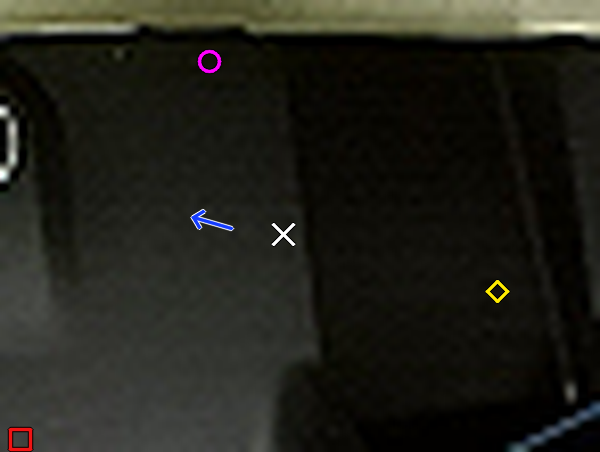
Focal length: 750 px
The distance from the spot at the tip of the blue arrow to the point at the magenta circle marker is 86 millimeters.
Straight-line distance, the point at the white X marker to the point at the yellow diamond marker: 169 millimeters.
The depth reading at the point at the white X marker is 408 millimeters.
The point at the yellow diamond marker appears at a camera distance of 498 millimeters.
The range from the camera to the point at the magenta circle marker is 405 millimeters.
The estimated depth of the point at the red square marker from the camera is 349 millimeters.
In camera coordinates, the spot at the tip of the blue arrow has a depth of 392 millimeters.
